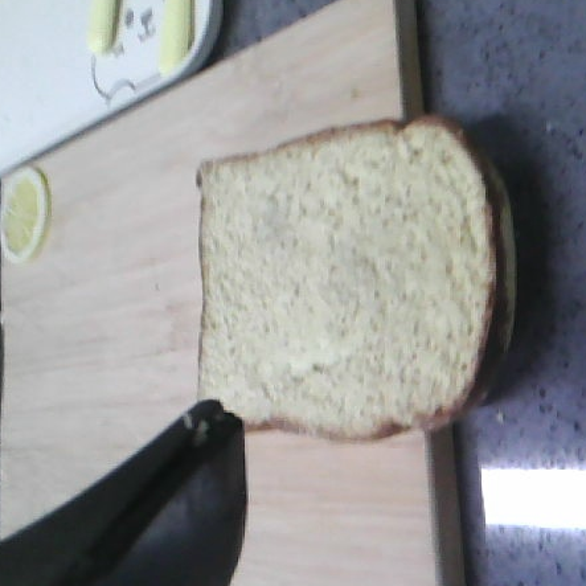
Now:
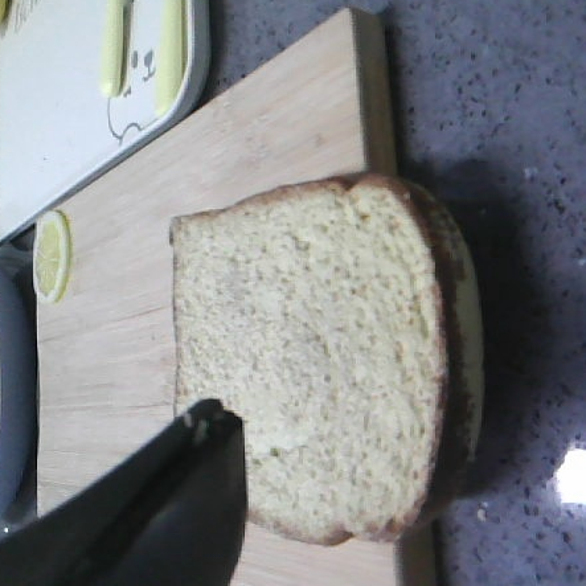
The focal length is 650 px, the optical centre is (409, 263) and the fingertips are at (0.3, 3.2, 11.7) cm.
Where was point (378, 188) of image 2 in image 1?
[433, 126]
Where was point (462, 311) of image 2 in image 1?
[504, 231]
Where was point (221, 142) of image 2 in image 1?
[243, 96]
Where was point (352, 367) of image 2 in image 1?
[402, 282]
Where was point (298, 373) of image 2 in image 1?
[345, 294]
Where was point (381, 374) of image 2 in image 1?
[431, 285]
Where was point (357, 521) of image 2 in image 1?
[406, 413]
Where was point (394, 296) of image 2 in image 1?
[446, 219]
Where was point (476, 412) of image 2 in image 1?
[511, 316]
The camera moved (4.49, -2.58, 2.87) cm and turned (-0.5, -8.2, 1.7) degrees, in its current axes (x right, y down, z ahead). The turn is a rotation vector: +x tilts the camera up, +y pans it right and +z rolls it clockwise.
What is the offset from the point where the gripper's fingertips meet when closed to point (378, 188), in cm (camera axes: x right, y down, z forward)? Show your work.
Match in image 1: (433, 126)
Lens distortion: small
With the camera's turn undone = (433, 126) rotated by (0.5, 8.2, -1.7) degrees = (523, 116)
Parallax in x = 523 − 378 = 145 px
Pixels from centre = 523 − 409 = 114 px
Depth = (focal length × move right − pixels from centre × move ahead) / parallax = (650 × 4.49 − 114 × 2.87) / 145 = (2918.5 − 327.18) / 145 = 2591.32 / 145 = 17.9 cm
Right of the camera = (x − centre x) × depth / focal length = (378 − 409) × 17.9 / 650 = -0.9 cm
Down from the camera = (y − centre y) × depth / focal length = (188 − 263) × 17.9 / 650 = -2.1 cm
Offset = (right, down, depth) − fingertips = (-0.9, -2.1, 17.9) − (0.3, 3.2, 11.7) = (-1.2, -5.3, 6.2) cm
Between the fingers? no
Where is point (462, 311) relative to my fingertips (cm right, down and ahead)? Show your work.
Match in image 1: (504, 231)
Lens distortion: small
With the camera's turn undone = (504, 231) rotated by (0.5, 8.2, -1.7) degrees = (601, 220)
Parallax in x = 601 − 462 = 139 px
Pixels from centre = 601 − 409 = 192 px
Depth = (focal length × move right − pixels from centre × move ahead) / parallax = (650 × 4.49 − 192 × 2.87) / 139 = (2918.5 − 551.04) / 139 = 2367.46 / 139 = 17.0 cm
Right of the camera = (x − centre x) × depth / focal length = (462 − 409) × 17.0 / 650 = 1.4 cm
Down from the camera = (y − centre y) × depth / focal length = (311 − 263) × 17.0 / 650 = 1.3 cm
Offset = (right, down, depth) − fingertips = (1.4, 1.3, 17.0) − (0.3, 3.2, 11.7) = (1.1, -1.9, 5.3) cm
Between the fingers? no
